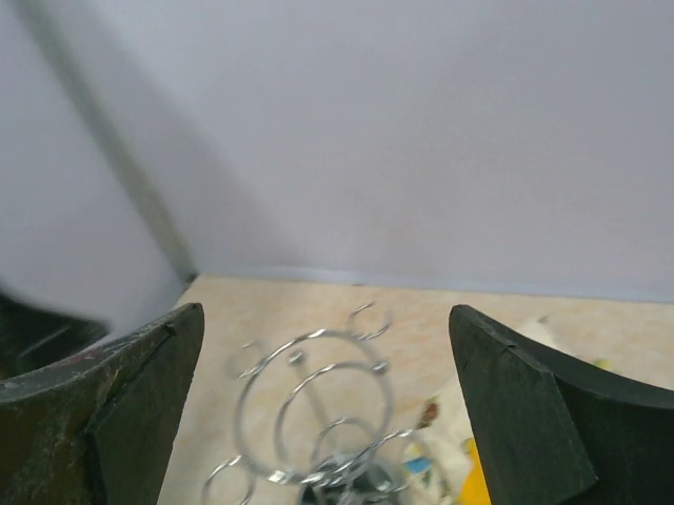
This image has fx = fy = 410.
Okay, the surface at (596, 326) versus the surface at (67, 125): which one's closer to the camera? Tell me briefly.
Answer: the surface at (596, 326)
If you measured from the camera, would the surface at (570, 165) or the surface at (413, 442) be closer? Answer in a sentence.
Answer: The surface at (413, 442) is closer to the camera.
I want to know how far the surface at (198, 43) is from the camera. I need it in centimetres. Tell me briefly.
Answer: Depth: 63.8 cm.
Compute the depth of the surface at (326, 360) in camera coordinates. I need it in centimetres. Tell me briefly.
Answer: 69.9 cm, roughly.
